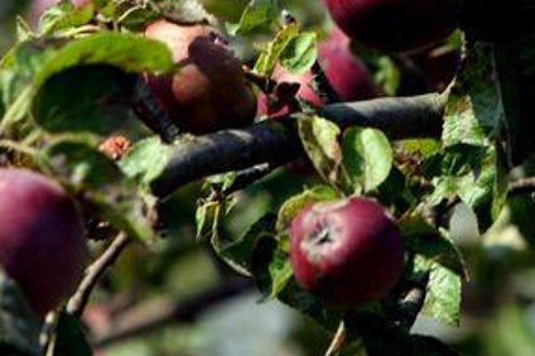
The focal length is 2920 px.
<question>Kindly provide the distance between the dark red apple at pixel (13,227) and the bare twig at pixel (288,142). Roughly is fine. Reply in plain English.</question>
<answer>They're about 16 cm apart.</answer>
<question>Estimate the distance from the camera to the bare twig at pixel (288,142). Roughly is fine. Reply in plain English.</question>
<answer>124 cm or so.</answer>
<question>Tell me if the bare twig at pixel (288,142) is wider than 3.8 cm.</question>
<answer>No.</answer>
